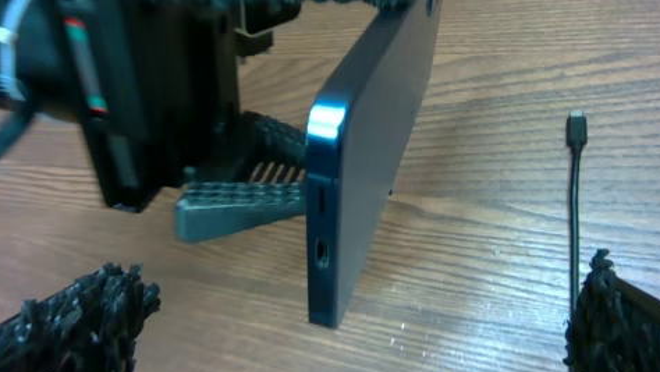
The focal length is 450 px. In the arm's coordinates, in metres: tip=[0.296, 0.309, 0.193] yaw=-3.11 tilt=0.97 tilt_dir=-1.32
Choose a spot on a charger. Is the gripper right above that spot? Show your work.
Charger: pixel (575, 205)
Going straight down, the gripper lands at: (464, 347)
Offset right in the picture ≈ 0.075 m
Offset up in the picture ≈ 0.079 m
Picture right, in the arm's axes = (cos(yaw), sin(yaw)) = (cos(-3.11), sin(-3.11)) = (-1.000, -0.032)
Picture up, in the arm's axes = (-sin(yaw), cos(yaw)) = (0.032, -1.000)
Move = offset right × picture right + offset up × picture up = 0.075 × (-1.000, -0.032) + 0.079 × (0.032, -1.000) = (-0.072, -0.081) m
Goal = tip + move = (0.296, 0.309) + (-0.072, -0.081) = (0.224, 0.228) m
Length of the move = √((-0.072)² + (-0.081)²) = 0.108 m
Lined up (within 0.02 m)? 0.108 ≥ 0.02, so no
